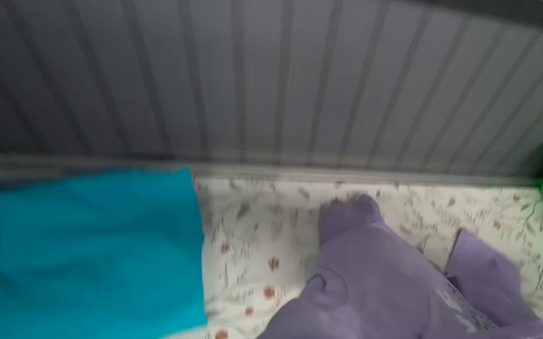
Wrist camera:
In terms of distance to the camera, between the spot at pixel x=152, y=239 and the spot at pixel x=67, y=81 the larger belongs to the spot at pixel x=67, y=81.
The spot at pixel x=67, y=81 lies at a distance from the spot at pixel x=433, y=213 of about 21.9 inches.
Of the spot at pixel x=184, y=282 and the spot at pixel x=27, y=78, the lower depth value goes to the spot at pixel x=184, y=282.
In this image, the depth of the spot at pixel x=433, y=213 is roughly 20.6 inches.
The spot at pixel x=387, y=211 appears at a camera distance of 20.6 inches.
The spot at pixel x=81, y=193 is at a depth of 17.2 inches.
